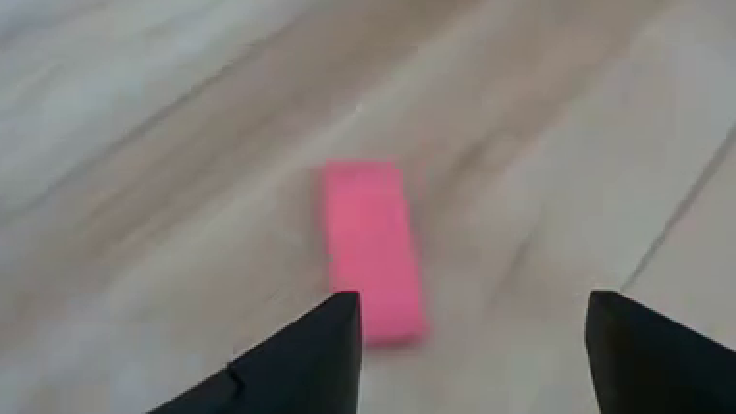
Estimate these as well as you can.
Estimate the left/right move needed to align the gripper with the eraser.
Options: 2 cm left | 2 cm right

2 cm left

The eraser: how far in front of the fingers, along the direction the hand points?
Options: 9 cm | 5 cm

5 cm

